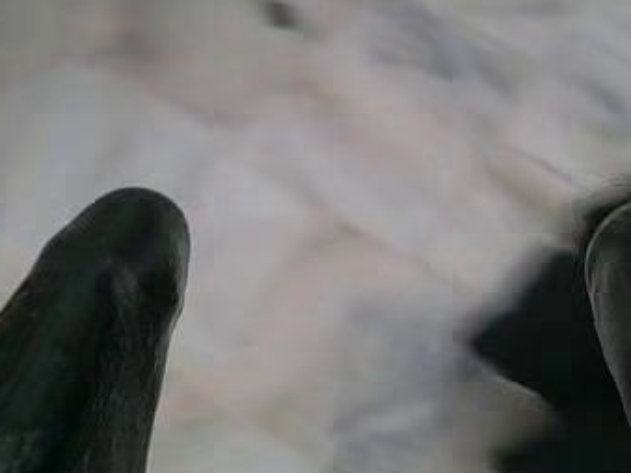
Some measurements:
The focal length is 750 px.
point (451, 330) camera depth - 808 mm
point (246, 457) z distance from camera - 758 mm
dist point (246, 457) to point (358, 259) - 239 mm
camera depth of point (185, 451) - 756 mm
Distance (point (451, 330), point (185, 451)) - 303 mm
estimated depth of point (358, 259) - 832 mm
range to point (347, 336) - 803 mm
